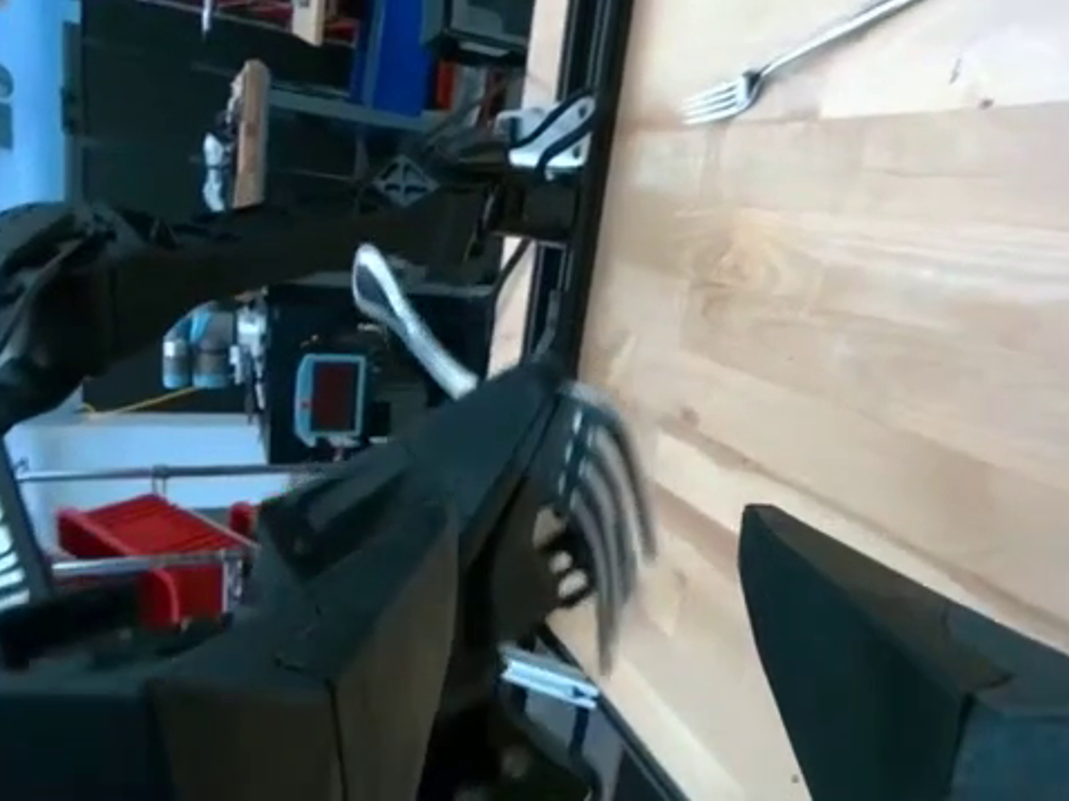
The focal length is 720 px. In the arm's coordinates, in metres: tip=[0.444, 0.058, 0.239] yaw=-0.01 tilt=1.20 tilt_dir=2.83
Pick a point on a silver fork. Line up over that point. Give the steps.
Silver fork: pixel (732, 97)
Spot straight below the gripper: right of the picture
Offset right in the picture: about -0.279 m
Offset up in the picture: about 0.178 m
Picture right, in the arm's axes = (cos(yaw), sin(yaw)) = (cos(-0.01), sin(-0.01)) = (1.000, -0.010)
Picture up, in the arm's axes = (-sin(yaw), cos(yaw)) = (0.010, 1.000)
Move = offset right * picture right + offset up * picture up = -0.279 * (1.000, -0.010) + 0.178 * (0.010, 1.000) = (-0.277, 0.181) m
Goal = tip + move = (0.444, 0.058) + (-0.277, 0.181) = (0.167, 0.239) m
Length of the move = sqrt((-0.277)^2 + 0.181^2) = 0.331 m
Lined up to begin with (within 0.02 m)? 0.331 >= 0.02, so no
